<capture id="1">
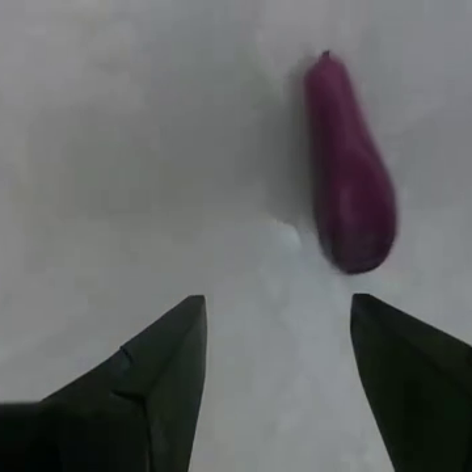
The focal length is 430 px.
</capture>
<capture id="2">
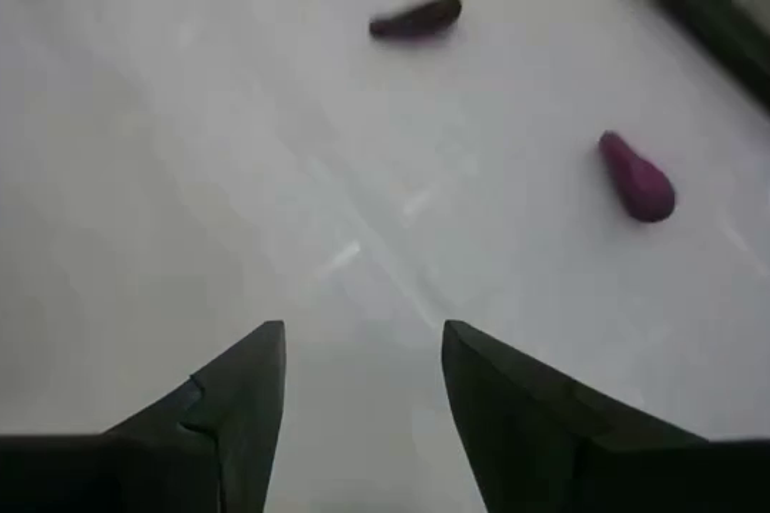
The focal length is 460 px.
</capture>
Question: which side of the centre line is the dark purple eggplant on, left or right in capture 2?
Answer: Right.

